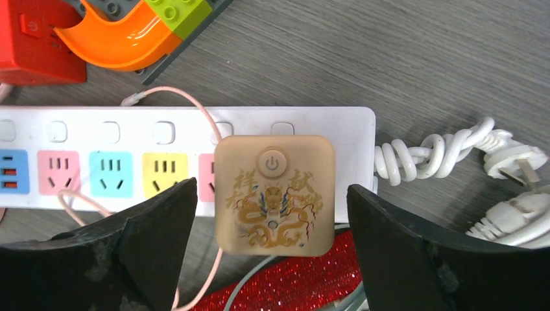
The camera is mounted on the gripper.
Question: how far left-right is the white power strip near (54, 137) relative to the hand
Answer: left: 6.4 inches

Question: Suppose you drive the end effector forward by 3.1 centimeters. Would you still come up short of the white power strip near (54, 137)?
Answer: yes

